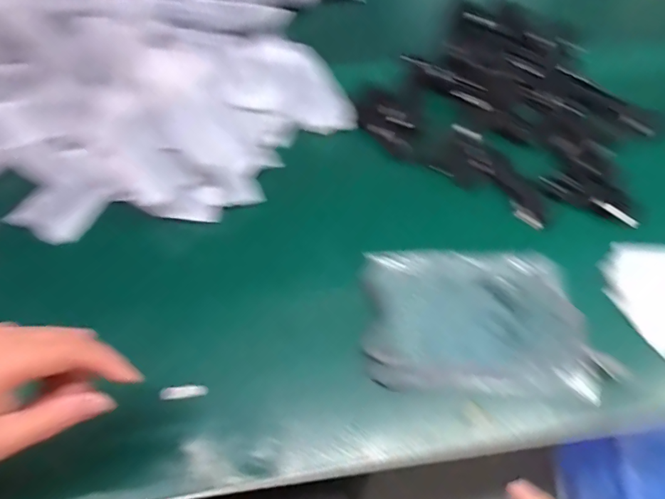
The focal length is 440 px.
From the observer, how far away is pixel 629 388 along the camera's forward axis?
430 millimetres

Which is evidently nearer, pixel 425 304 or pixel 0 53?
pixel 425 304

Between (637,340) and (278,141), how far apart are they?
0.451m

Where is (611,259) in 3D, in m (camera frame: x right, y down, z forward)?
(0.309, 0.011, 0.490)

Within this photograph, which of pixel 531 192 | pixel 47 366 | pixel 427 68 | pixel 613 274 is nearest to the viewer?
pixel 47 366

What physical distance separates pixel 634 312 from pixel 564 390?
12.0cm

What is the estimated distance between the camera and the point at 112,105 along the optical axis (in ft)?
1.724

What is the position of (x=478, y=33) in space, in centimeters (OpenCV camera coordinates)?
(20.3, -30.1, 61.9)

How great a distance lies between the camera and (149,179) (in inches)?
19.00

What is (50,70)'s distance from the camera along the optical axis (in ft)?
1.800

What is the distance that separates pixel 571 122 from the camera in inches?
22.86

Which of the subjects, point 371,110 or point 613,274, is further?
point 371,110

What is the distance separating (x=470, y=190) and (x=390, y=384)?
10.36 inches

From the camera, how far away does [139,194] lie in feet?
1.577

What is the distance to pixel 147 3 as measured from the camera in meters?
0.589

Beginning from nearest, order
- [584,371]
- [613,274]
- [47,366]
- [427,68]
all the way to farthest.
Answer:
[47,366], [584,371], [613,274], [427,68]

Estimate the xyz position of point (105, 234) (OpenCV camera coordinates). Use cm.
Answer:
(-25.2, -1.6, 49.1)

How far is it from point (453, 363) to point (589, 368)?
0.139 metres

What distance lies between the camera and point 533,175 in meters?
0.536

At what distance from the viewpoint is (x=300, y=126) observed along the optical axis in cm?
55.8

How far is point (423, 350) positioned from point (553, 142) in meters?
0.330

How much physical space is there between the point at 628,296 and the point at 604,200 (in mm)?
122

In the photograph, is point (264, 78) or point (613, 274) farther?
point (264, 78)
